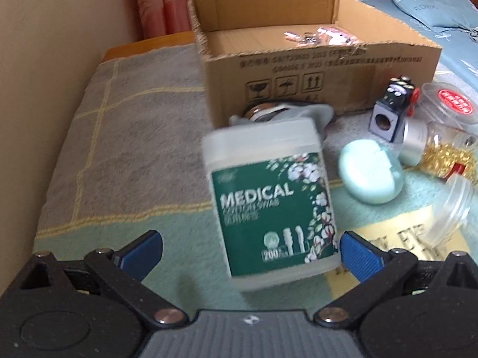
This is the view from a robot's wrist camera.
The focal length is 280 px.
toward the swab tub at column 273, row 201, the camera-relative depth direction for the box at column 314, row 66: closer
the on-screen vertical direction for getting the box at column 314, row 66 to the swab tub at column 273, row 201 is down
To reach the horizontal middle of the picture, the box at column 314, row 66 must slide left.
